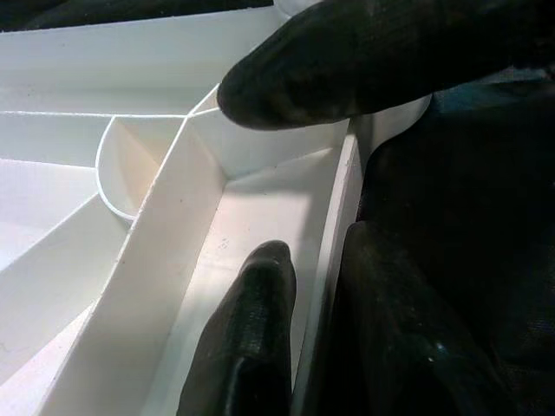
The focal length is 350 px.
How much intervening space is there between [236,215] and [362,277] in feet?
0.256

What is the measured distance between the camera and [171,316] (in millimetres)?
122

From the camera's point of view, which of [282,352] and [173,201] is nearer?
[282,352]

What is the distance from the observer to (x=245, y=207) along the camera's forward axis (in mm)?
145

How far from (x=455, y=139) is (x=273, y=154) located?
0.225ft

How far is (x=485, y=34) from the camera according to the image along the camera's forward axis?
71mm

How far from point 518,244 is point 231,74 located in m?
0.096

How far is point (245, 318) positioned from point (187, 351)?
0.061 m

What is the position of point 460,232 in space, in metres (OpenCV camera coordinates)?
(0.054, 0.008, 0.107)

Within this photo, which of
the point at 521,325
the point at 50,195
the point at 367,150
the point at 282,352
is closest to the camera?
the point at 282,352

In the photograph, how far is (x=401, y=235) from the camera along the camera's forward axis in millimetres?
112

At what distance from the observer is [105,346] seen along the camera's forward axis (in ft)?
0.313

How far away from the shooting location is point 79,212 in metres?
0.128

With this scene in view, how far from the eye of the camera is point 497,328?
0.090 m

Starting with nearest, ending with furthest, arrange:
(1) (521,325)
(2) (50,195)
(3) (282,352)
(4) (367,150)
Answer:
(3) (282,352), (1) (521,325), (4) (367,150), (2) (50,195)

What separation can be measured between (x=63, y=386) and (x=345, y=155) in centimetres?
9.4

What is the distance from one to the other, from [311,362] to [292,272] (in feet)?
0.071

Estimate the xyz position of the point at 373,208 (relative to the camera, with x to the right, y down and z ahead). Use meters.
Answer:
(0.031, 0.001, 0.120)

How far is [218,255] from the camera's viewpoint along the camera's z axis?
135mm

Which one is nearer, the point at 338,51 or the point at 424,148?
the point at 338,51

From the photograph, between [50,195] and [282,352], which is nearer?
[282,352]

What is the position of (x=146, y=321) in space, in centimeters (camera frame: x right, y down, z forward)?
(-4.2, 3.6, 11.1)

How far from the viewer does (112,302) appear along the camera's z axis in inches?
3.91
